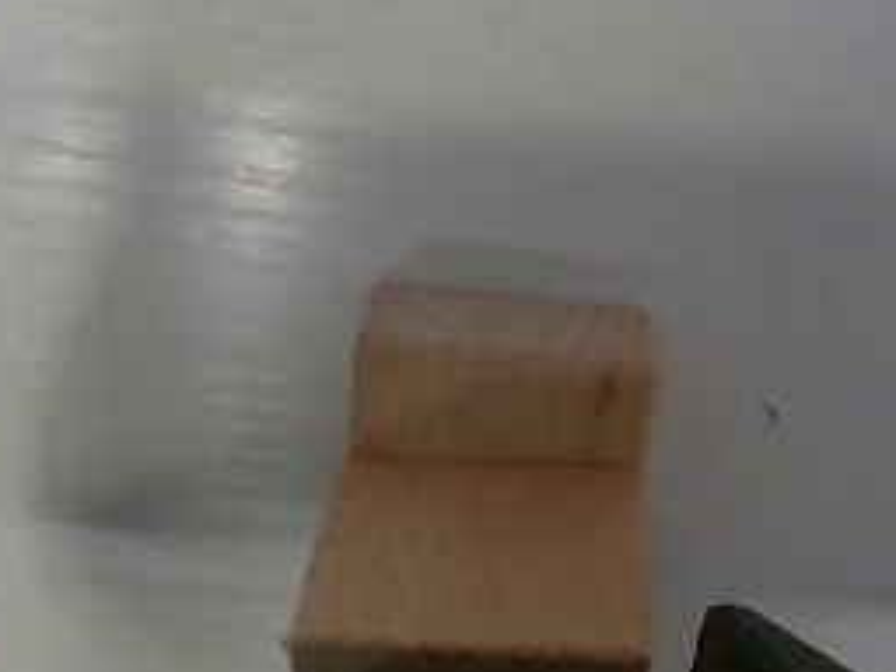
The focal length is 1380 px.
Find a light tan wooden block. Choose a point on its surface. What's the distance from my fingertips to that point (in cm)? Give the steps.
Where the fingertips would meet: at (322, 636), depth ≈ 14.9 cm
Light tan wooden block: at (463, 376), depth ≈ 13.8 cm
Ahead = object depth − fingertip depth = 13.8 − 14.9 = -1.1 cm
Right of the fingertips ≈ 1.5 cm
Down from the fingertips ≈ -2.7 cm
Distance = √(ahead² + right² + down²) = √((-1.1)² + 1.5² + (-2.7)²) = 3.3 cm
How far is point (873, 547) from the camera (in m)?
0.155
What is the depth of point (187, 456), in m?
0.160
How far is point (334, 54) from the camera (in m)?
0.134
